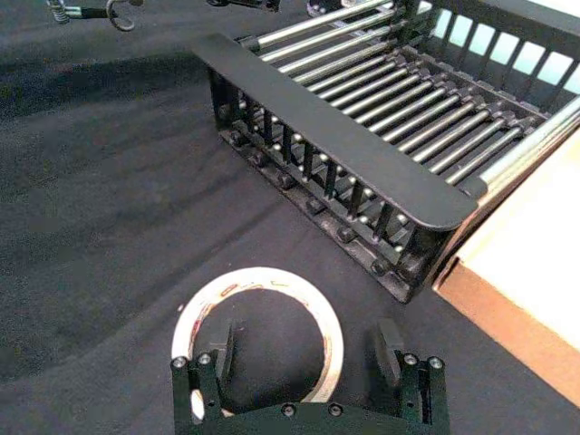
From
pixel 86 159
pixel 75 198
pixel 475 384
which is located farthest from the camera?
pixel 86 159

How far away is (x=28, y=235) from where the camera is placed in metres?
0.251

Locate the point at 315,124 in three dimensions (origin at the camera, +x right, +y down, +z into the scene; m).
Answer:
(0.013, -0.053, 0.192)

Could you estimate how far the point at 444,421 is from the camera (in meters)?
0.135

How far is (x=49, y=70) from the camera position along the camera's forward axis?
392 mm

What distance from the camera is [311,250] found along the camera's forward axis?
0.247 metres

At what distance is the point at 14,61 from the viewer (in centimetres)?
40.1

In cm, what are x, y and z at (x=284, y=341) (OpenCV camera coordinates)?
(-0.5, 6.9, 20.7)

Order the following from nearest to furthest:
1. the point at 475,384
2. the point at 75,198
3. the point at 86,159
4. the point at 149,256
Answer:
1. the point at 475,384
2. the point at 149,256
3. the point at 75,198
4. the point at 86,159

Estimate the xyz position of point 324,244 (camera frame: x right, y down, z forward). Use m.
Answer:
(0.023, 0.015, 0.251)

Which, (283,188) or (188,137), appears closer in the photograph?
(283,188)

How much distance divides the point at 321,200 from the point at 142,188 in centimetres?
14.3

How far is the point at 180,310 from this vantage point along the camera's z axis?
0.713ft

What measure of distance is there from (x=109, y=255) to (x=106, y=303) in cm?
3.7

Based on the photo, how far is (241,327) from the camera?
211 millimetres

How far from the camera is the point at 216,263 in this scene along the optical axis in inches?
9.42

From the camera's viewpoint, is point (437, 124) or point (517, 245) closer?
point (517, 245)

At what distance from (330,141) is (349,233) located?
7.6 centimetres

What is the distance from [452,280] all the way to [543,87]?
0.295 m

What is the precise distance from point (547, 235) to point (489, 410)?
14.1 cm

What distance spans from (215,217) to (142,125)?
0.138 metres

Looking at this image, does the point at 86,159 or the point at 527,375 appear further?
the point at 86,159

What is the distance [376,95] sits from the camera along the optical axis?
343mm
